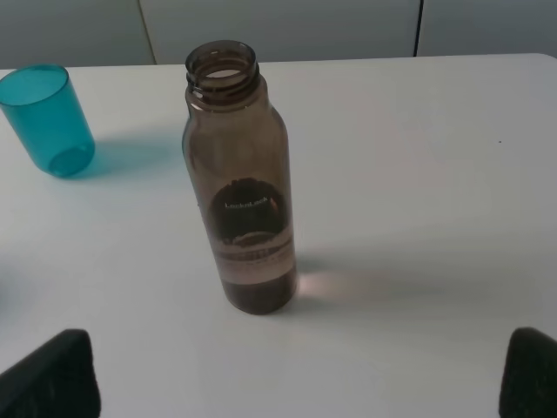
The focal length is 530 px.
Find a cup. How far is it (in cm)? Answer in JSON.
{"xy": [39, 104], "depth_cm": 48.7}
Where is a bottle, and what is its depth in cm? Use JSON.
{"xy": [242, 237], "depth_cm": 34.7}
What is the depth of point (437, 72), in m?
0.627
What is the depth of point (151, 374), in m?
0.391
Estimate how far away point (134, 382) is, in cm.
38.7
